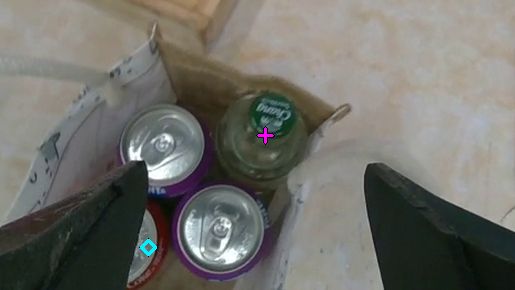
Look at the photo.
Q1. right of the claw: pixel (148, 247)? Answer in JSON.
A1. {"estimate": false}

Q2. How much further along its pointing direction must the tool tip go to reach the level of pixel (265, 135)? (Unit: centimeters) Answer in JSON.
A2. {"estimate_cm": 6.1}

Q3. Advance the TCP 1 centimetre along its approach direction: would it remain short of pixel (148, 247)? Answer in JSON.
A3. {"estimate": true}

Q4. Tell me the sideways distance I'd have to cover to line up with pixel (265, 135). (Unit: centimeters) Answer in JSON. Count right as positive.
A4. {"right_cm": 0.3}

